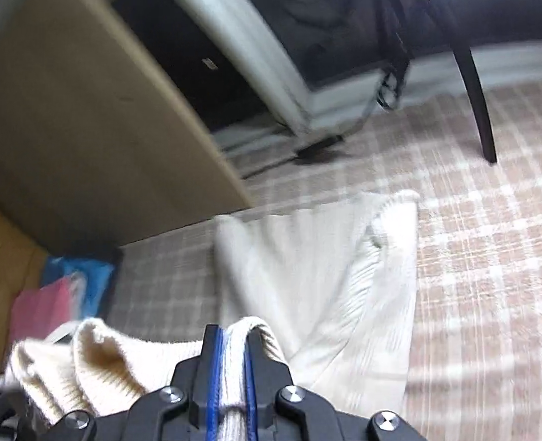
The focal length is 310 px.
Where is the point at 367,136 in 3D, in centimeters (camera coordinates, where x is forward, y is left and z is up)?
(39.3, -13.2, 11.5)

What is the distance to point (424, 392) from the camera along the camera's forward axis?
0.694ft

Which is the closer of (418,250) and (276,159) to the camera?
(418,250)

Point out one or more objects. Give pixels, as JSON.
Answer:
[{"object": "wooden board", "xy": [91, 130]}]

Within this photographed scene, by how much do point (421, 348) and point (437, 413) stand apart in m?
0.06

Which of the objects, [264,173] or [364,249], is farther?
[264,173]

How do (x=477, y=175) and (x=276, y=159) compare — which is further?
(x=276, y=159)

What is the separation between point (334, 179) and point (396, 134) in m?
0.11

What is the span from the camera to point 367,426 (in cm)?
6.8

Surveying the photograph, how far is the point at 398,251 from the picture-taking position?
29.4cm

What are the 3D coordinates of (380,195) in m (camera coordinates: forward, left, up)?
(0.337, -0.126, 0.030)

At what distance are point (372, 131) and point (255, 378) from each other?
1.244 feet

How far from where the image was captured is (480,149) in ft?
0.98

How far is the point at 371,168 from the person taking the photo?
1.191 feet

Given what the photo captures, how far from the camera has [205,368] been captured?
0.09 m

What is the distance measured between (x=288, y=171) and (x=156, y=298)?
272 mm

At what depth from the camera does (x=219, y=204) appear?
1.401ft

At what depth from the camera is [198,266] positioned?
42.0cm
